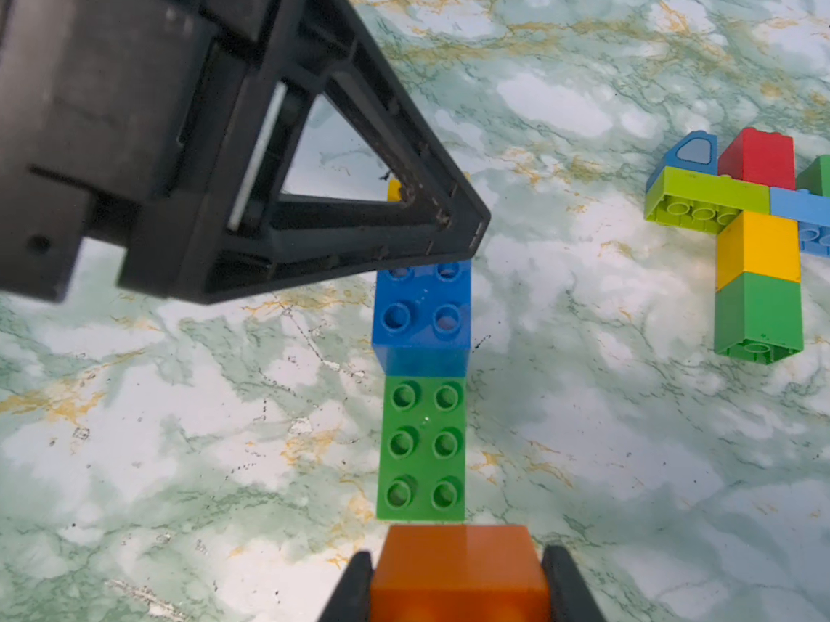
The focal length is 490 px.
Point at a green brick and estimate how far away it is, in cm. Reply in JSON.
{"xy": [423, 403], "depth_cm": 17.9}
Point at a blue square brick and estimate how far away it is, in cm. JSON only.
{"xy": [423, 297], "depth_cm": 15.9}
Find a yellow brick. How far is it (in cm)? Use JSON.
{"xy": [757, 245], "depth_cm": 28.2}
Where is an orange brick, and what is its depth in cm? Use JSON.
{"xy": [457, 617], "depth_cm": 8.2}
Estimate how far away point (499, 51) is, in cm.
37.4
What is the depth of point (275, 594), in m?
0.243
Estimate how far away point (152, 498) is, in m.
0.258
